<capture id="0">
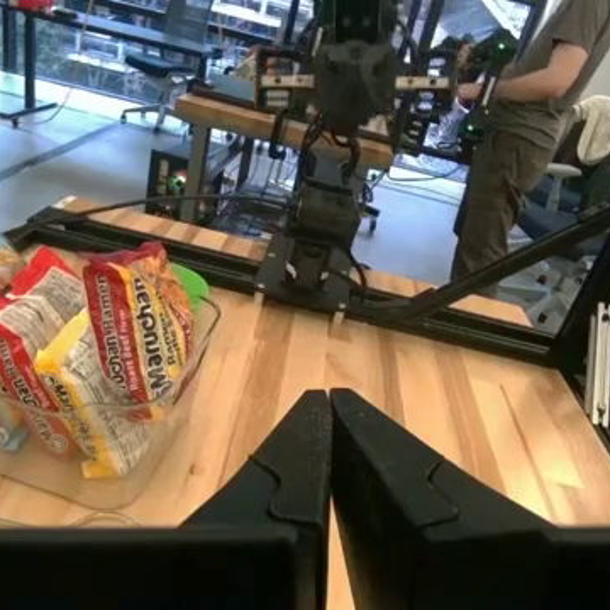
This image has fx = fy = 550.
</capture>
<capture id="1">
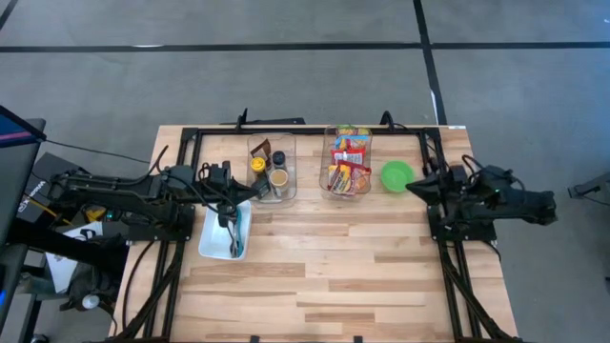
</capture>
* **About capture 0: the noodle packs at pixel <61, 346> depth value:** 384 mm
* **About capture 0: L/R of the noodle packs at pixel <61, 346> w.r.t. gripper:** left
